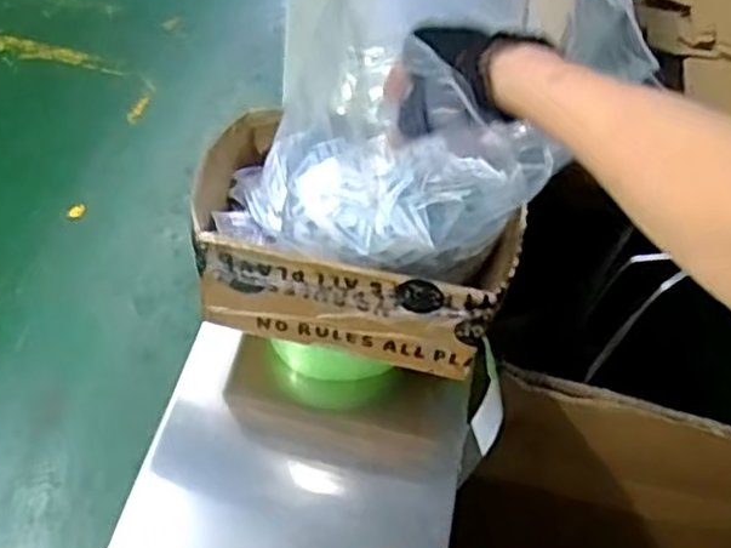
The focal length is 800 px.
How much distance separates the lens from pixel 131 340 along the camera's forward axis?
0.702 meters

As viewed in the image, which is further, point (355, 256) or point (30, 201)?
point (30, 201)

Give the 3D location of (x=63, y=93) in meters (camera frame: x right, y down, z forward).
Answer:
(-0.333, -0.198, 0.884)

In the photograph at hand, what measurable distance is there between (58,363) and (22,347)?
3.7 cm

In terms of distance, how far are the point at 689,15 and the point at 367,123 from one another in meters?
0.660

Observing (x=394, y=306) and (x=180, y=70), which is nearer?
(x=394, y=306)

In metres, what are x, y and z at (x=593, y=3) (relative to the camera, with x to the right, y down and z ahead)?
(0.132, -0.156, 0.469)

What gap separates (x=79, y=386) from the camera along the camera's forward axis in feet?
2.188

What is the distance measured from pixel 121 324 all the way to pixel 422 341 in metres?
0.286

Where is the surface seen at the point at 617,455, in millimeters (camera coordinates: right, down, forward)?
(326, 235, 1032)

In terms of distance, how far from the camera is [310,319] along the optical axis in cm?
60.1

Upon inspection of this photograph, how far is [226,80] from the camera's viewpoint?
3.090 feet

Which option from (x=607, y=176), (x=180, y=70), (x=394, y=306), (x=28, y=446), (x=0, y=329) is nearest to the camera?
(x=607, y=176)

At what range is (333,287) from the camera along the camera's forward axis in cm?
56.8

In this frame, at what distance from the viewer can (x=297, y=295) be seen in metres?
0.584

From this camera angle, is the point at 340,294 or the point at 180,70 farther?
the point at 180,70

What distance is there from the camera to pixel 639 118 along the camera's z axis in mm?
345

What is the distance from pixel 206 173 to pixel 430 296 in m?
0.201

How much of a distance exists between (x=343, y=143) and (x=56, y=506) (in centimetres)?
34.8

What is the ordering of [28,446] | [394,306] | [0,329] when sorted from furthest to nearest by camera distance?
[0,329] → [28,446] → [394,306]

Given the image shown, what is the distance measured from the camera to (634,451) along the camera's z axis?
100.2 cm

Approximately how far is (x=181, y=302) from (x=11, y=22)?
1.573ft

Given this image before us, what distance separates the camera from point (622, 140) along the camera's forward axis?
1.153ft
